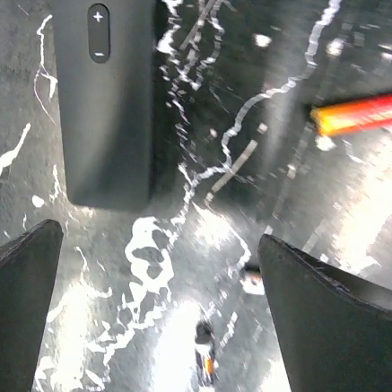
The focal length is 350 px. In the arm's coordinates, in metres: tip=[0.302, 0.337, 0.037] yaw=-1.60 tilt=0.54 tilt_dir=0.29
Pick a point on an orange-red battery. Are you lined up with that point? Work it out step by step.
Orange-red battery: pixel (379, 111)
Spot straight below the gripper: (167, 223)
Offset right in the picture ≈ 0.081 m
Offset up in the picture ≈ 0.056 m
Picture right, in the arm's axes = (cos(yaw), sin(yaw)) = (cos(-1.60), sin(-1.60)) = (-0.029, -1.000)
Picture up, in the arm's axes = (-sin(yaw), cos(yaw)) = (1.000, -0.029)
Move = offset right × picture right + offset up × picture up = 0.081 × (-0.029, -1.000) + 0.056 × (1.000, -0.029) = (0.054, -0.083) m
Target = tip + move = (0.302, 0.337) + (0.054, -0.083) = (0.356, 0.254) m
Distance to move = √(0.054² + (-0.083)²) = 0.099 m
Lined up (within 0.02 m)? 0.099 ≥ 0.02, so no
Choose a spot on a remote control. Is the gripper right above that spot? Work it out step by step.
Remote control: pixel (107, 90)
Spot straight below the gripper: (167, 223)
Offset right in the picture ≈ -0.022 m
Offset up in the picture ≈ 0.062 m
Picture right, in the arm's axes = (cos(yaw), sin(yaw)) = (cos(-1.60), sin(-1.60)) = (-0.029, -1.000)
Picture up, in the arm's axes = (-sin(yaw), cos(yaw)) = (1.000, -0.029)
Move = offset right × picture right + offset up × picture up = -0.022 × (-0.029, -1.000) + 0.062 × (1.000, -0.029) = (0.063, 0.020) m
Target = tip + move = (0.302, 0.337) + (0.063, 0.020) = (0.365, 0.357) m
Distance to move = √(0.063² + 0.020²) = 0.066 m
Lined up (within 0.02 m)? 0.066 ≥ 0.02, so no
